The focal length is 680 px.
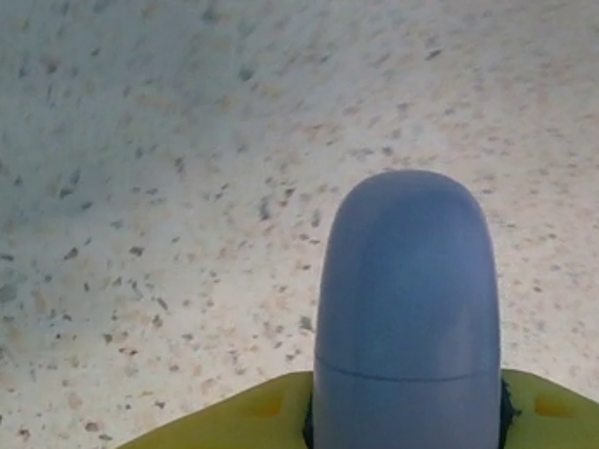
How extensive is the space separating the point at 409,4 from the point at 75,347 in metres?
0.145

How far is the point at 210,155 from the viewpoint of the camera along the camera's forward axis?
0.173 m

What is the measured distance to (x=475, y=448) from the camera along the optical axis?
0.074 meters

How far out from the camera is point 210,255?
0.558ft

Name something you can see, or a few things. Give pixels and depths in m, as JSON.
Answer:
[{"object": "pale purple charging case", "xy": [409, 325], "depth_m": 0.072}]

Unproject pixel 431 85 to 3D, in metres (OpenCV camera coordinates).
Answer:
(0.044, -0.046, 0.219)

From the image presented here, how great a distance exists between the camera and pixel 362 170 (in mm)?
199

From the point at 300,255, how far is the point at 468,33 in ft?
0.356

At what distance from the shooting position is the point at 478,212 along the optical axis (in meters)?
0.080

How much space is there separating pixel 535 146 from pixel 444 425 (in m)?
0.196

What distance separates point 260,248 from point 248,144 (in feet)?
0.090

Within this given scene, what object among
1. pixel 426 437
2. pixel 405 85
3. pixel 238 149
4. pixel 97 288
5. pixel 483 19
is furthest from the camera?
pixel 483 19

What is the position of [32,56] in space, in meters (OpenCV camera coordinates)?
(-0.058, -0.037, 0.153)

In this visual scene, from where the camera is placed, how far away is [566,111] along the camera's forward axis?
10.26 inches

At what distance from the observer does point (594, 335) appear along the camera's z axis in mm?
251

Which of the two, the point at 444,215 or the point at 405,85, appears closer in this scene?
the point at 444,215

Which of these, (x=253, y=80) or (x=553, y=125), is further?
(x=553, y=125)

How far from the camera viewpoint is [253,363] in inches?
6.81
